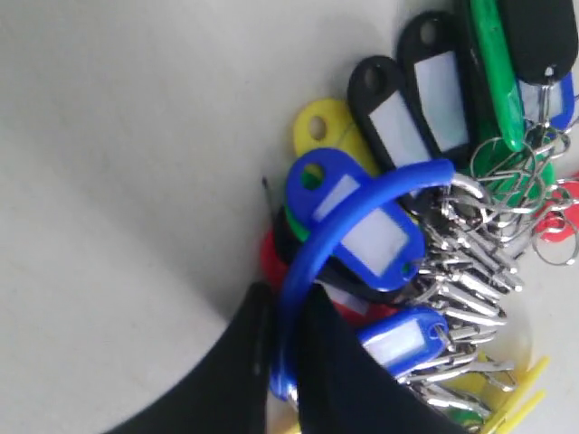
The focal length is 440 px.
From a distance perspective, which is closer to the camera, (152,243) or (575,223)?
(152,243)

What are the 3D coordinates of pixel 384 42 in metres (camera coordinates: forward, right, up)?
(0.121, 0.026, 0.043)

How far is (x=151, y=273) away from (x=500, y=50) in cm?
11.0

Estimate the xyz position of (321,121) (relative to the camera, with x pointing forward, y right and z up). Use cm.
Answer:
(11.8, 0.9, 2.1)

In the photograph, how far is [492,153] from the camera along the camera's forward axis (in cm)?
13.2

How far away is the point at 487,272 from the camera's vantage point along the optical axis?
0.136 m

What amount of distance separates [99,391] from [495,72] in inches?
5.24

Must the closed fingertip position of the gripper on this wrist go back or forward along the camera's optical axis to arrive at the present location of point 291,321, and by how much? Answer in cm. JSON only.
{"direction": "back", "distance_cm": 2.1}

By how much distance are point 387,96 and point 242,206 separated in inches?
1.90

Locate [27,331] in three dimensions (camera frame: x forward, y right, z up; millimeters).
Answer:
(101, -58, -30)

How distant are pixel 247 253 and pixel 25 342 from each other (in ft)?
0.178

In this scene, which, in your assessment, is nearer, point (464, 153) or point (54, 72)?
point (54, 72)

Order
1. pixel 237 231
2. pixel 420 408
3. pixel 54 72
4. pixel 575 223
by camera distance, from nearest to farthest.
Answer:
pixel 420 408 → pixel 54 72 → pixel 237 231 → pixel 575 223

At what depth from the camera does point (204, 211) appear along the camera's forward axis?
11.1 cm

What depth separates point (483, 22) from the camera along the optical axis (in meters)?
0.121

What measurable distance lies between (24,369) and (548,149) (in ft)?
0.497

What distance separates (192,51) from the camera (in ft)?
0.332

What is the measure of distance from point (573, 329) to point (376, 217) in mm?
141

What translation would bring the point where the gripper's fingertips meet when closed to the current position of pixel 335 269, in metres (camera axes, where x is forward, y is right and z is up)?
(-0.004, 0.013, 0.013)

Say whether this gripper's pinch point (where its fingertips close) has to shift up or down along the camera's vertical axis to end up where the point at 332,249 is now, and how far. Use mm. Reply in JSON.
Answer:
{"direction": "up", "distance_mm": 20}

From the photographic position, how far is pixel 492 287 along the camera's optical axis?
138 mm

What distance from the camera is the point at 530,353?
0.186m

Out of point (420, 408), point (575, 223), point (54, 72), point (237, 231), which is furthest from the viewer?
point (575, 223)

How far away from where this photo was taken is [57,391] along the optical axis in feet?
0.351

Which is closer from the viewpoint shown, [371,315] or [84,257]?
[84,257]

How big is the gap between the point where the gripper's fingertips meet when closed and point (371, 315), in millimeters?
24

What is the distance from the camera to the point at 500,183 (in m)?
0.133
